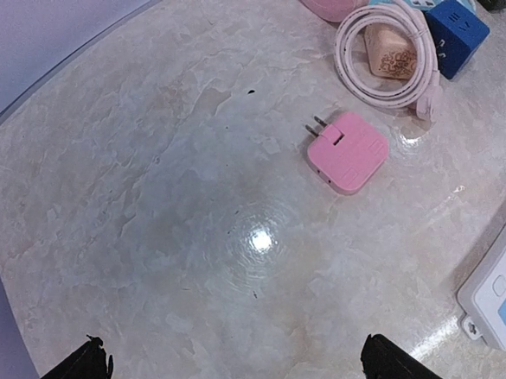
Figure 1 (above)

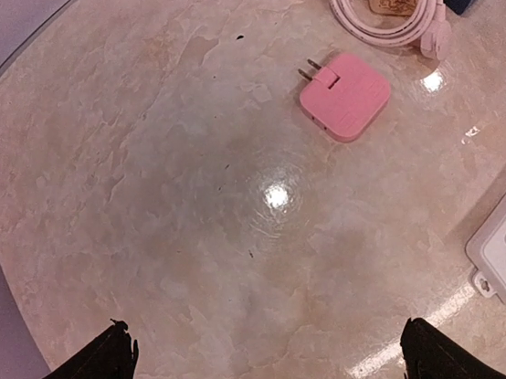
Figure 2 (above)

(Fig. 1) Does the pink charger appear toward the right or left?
Right

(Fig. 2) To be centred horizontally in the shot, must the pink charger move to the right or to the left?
Left

